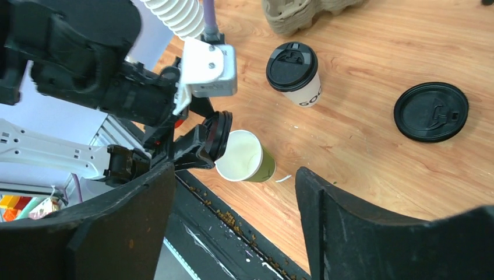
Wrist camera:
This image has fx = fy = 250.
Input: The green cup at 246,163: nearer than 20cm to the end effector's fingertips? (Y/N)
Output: N
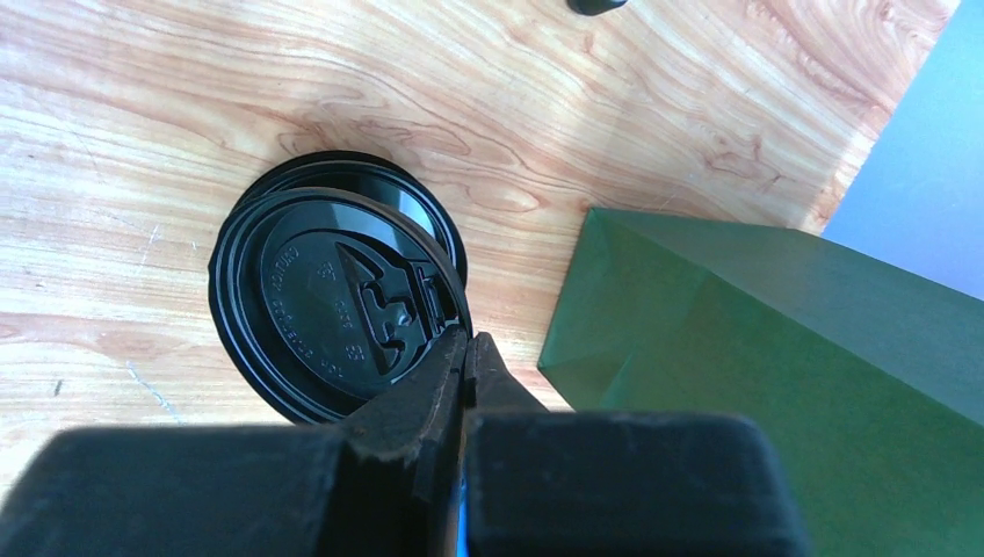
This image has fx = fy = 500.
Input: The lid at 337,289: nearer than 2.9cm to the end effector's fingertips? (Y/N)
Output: N
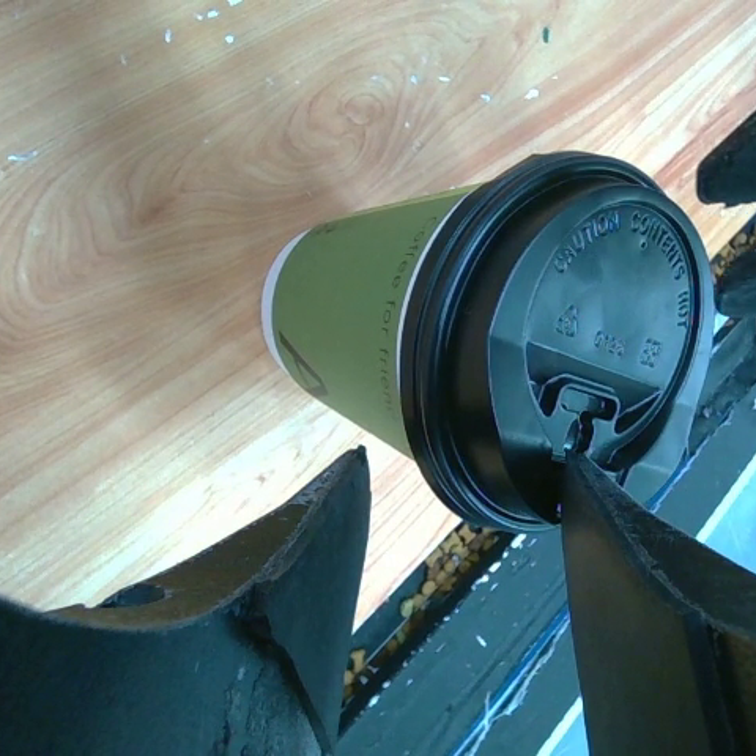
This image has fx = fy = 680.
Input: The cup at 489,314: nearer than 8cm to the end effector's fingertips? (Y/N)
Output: Y
